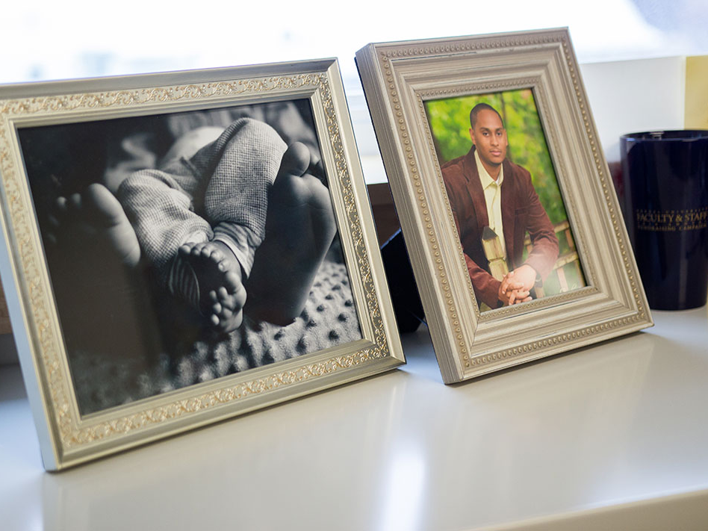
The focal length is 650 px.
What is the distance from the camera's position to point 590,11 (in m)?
1.09

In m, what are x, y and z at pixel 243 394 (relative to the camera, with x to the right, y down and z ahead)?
(-0.10, 0.12, 0.59)

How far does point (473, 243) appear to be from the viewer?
69cm

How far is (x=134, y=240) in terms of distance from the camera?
566mm

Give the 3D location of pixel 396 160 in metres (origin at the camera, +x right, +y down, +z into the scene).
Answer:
(0.04, -0.11, 0.67)

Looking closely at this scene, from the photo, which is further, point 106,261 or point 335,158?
point 335,158

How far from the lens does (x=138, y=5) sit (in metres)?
0.89

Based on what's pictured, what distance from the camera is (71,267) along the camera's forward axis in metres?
0.54

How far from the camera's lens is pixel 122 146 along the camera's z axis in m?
0.58

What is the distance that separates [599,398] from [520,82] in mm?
371

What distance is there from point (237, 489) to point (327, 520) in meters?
0.08

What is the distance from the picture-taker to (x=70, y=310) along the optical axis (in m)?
0.53

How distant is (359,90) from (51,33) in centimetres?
45

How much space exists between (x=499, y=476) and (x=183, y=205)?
36 centimetres

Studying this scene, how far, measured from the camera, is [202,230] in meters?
0.60

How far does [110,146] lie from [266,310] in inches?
8.0

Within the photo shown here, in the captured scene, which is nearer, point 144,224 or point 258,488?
point 258,488

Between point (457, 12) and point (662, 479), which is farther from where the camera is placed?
point (457, 12)

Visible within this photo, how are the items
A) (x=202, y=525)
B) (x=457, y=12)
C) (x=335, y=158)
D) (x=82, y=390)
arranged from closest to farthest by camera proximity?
1. (x=202, y=525)
2. (x=82, y=390)
3. (x=335, y=158)
4. (x=457, y=12)

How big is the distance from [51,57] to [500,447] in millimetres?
762

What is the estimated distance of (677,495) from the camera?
454 mm

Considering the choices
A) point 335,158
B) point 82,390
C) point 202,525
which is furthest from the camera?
point 335,158

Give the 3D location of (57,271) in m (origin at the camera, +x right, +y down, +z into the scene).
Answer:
(-0.24, 0.00, 0.53)
